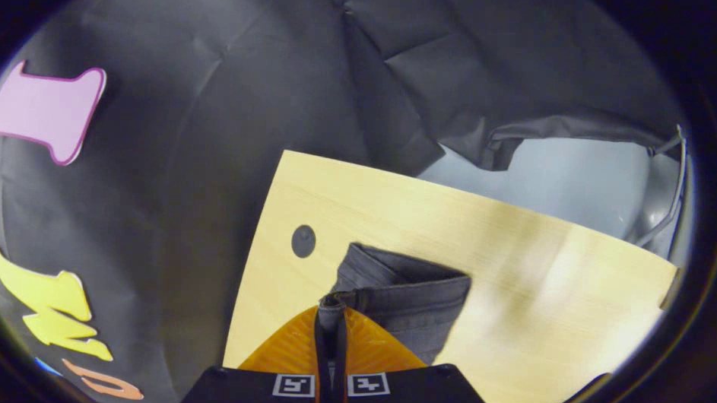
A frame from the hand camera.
Does the point at (499, 351) or the point at (356, 349) sit farther from the camera?
1. the point at (499, 351)
2. the point at (356, 349)
=> 1.
Checking: how far is the point at (395, 254) from my camera right now?
1. 0.276 m
2. 0.127 m
3. 1.306 m
4. 0.601 m
=> 1.
Please report how much more distance separates the camera from the point at (454, 165) than from the point at (309, 130).
1. 0.065 m
2. 0.127 m
3. 0.249 m
4. 0.489 m
=> 4.
So how far away from us is the point at (261, 325) in this picture?
1. 0.279 m
2. 0.408 m
=> 2.
I want to know how far the point at (309, 130) is from the point at (356, 349).
1. 0.475 m
2. 0.939 m
3. 1.854 m
=> 1.
Estimate the camera's range to the point at (499, 241).
1. 0.432 m
2. 1.741 m
3. 0.868 m
4. 0.216 m
=> 4.
